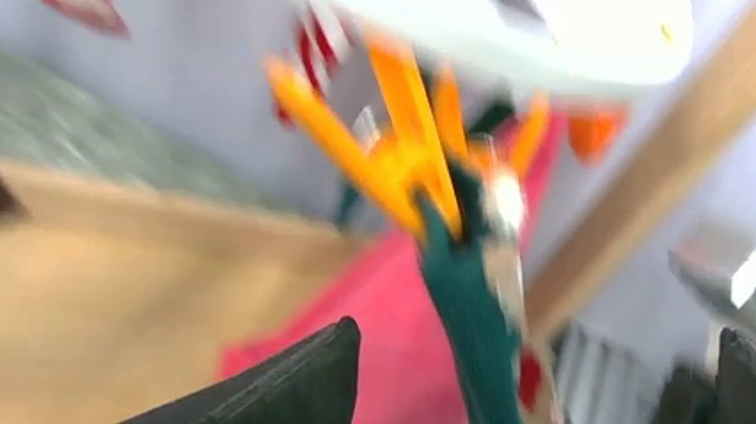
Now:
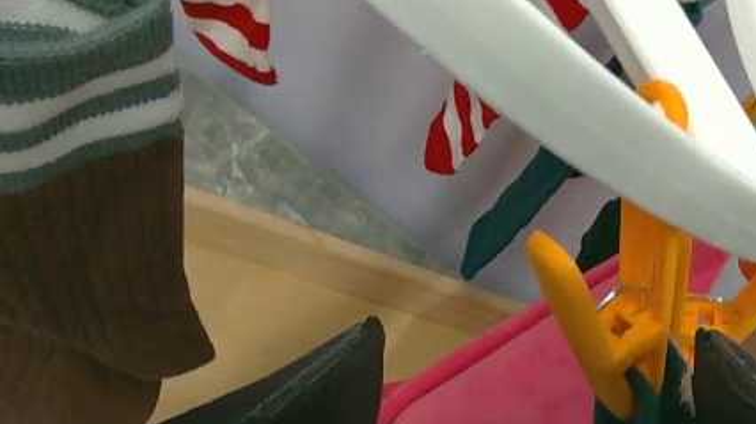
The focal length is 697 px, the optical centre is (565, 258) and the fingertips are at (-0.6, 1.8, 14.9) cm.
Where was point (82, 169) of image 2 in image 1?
out of view
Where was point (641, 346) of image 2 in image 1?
[419, 170]
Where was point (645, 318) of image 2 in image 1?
[411, 142]
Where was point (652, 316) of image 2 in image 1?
[417, 139]
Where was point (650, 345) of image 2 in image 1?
[428, 168]
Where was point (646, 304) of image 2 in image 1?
[407, 129]
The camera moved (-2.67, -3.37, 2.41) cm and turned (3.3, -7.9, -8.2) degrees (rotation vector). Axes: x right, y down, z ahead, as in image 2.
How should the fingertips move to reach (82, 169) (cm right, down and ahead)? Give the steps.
Same point in image 1: out of view, so can't triangulate
Depth by eye ≈ 15.3 cm
Right of the camera = (x - centre x) * depth / focal length = (82 - 565) * 15.3 / 697 = -10.6 cm
Down from the camera = (y - centre y) * depth / focal length = (169 - 258) * 15.3 / 697 = -2.0 cm
From the fingertips = (right, down, depth) - fingertips = (-10.6, -2.0, 15.3) - (-0.6, 1.8, 14.9) = (-10.0, -3.8, 0.4) cm
Between the fingers? no
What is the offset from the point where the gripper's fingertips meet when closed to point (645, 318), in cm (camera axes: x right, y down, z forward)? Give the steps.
Same point in image 1: (411, 142)
Lens distortion: small
Corrected for the turn = (411, 142) rotated by (-3.3, 7.9, 8.2) degrees = (525, 171)
Parallax in y = 171 - 318 = -147 px
Pixels from centre = 171 - 258 = -87 px
Depth = (focal length * move down - pixels from centre * move ahead) / parallax = (697 * (-3.37) - (-87) * 2.41) / (-147) = (-2348.89 - (-209.67)) / (-147) = -2139.22 / (-147) = 14.6 cm
Right of the camera = (x - centre x) * depth / focal length = (645 - 565) * 14.6 / 697 = 1.7 cm
Down from the camera = (y - centre y) * depth / focal length = (318 - 258) * 14.6 / 697 = 1.3 cm
From the fingertips = (right, down, depth) - fingertips = (1.7, 1.3, 14.6) - (-0.6, 1.8, 14.9) = (2.3, -0.5, -0.3) cm
Between the fingers? maybe
